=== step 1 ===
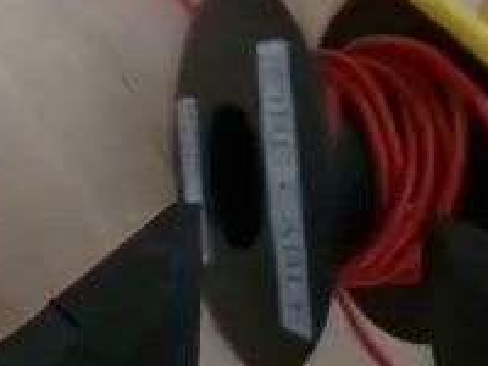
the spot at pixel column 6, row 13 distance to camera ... 15.4 centimeters.
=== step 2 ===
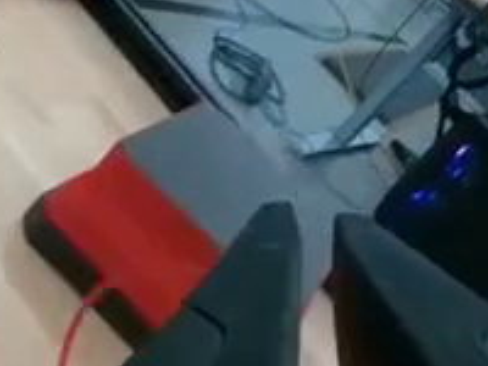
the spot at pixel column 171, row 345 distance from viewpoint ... 6.8 centimeters.
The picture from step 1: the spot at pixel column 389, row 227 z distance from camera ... 13.9 centimeters.
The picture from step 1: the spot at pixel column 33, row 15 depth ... 15.6 centimeters.
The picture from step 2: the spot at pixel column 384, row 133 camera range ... 322.7 centimeters.
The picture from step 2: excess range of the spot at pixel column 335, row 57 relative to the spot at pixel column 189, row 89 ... 314.4 centimeters.
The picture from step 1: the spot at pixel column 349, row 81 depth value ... 14.0 centimeters.
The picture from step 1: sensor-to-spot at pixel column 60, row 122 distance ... 15.9 centimeters.
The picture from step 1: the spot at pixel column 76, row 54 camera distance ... 16.0 centimeters.
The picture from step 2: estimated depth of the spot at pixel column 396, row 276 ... 8.4 centimeters.
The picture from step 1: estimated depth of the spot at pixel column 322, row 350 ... 18.3 centimeters.
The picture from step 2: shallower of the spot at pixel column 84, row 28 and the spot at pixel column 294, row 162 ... The spot at pixel column 84, row 28.
